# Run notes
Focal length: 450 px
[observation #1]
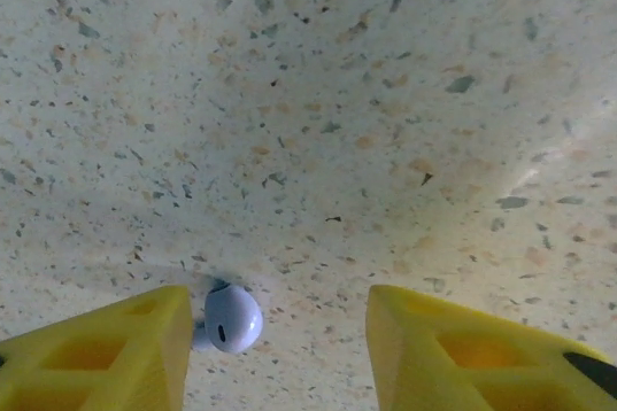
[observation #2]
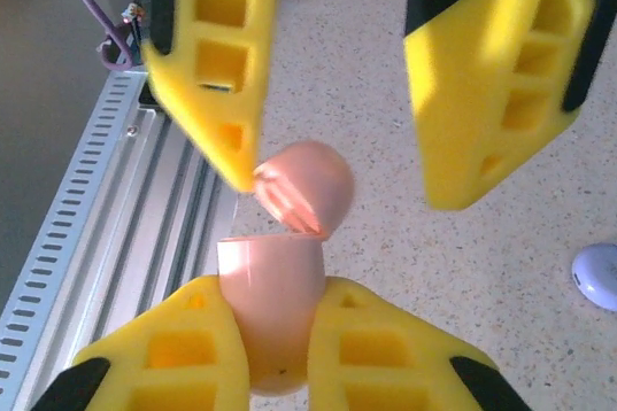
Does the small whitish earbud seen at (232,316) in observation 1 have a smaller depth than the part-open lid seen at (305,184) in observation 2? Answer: no
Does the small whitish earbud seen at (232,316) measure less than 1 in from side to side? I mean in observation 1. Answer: yes
